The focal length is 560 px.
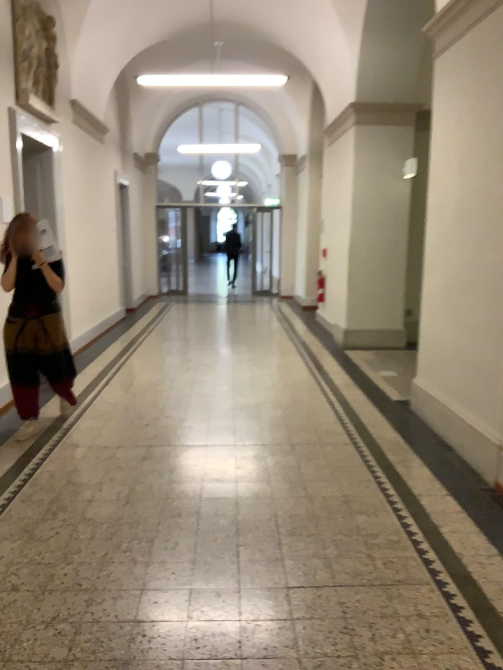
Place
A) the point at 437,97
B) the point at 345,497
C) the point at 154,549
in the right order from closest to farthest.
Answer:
the point at 154,549, the point at 345,497, the point at 437,97

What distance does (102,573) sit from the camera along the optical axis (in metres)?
2.41

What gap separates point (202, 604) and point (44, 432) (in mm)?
2298

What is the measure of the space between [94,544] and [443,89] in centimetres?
377

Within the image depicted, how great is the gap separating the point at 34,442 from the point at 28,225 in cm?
151

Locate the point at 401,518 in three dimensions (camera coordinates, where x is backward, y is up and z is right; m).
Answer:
(-2.90, -0.95, 0.76)

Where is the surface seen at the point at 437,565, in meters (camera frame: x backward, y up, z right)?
(-2.50, -1.03, 0.82)

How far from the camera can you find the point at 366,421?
14.2 feet

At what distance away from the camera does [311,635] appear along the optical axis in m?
2.05

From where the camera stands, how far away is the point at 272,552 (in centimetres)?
258

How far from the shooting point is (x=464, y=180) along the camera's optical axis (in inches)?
148

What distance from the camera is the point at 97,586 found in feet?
7.63

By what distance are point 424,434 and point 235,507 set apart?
1722mm

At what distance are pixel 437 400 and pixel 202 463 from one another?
183cm

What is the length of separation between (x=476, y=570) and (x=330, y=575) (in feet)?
2.12

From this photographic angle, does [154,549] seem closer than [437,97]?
Yes

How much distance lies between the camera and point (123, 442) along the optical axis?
3924 mm

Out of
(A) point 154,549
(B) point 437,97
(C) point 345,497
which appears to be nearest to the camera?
(A) point 154,549

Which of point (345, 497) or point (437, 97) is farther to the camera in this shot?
point (437, 97)

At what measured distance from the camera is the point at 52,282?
13.5 feet

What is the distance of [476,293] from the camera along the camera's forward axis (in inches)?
139

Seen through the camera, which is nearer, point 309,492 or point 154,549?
point 154,549

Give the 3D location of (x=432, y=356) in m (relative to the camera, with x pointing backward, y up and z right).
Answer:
(-4.37, -0.18, 1.39)
